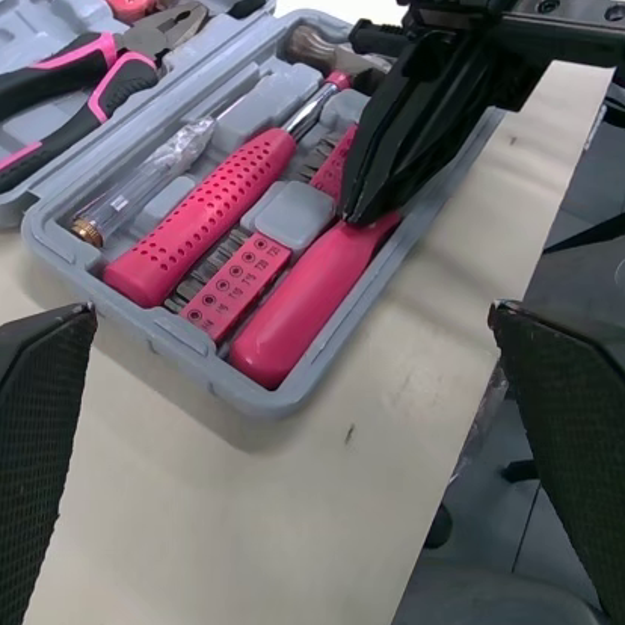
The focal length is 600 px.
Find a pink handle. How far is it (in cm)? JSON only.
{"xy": [286, 325], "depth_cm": 19.3}
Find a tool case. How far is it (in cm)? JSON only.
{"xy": [0, 21], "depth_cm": 29.7}
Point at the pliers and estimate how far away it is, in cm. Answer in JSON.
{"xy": [121, 61], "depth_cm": 26.8}
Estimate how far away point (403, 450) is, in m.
0.19
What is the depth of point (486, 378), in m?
0.21
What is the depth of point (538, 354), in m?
0.09
